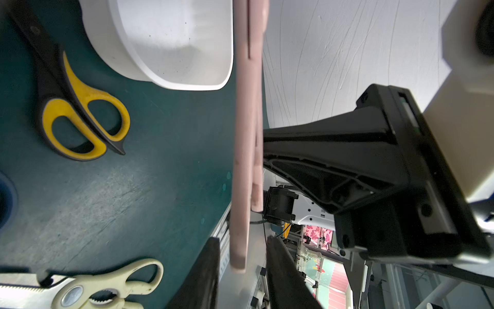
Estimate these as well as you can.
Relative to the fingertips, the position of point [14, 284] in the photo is lower.
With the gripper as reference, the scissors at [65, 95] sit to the left.
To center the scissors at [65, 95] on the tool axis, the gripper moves 145 mm left and 61 mm up.
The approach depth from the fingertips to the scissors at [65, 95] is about 81 mm.
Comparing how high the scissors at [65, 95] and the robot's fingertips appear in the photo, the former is higher.
